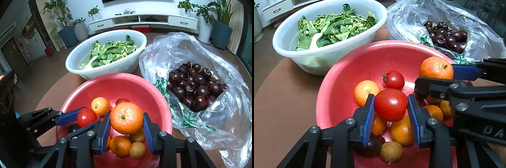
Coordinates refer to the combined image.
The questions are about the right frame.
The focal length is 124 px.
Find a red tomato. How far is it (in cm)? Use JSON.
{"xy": [391, 105], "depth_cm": 11.0}
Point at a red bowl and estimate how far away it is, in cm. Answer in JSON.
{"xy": [335, 98], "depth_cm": 13.2}
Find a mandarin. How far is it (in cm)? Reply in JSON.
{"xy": [436, 67], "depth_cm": 12.7}
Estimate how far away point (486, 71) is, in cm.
12.8
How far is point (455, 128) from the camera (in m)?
0.07
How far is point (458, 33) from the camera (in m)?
0.28
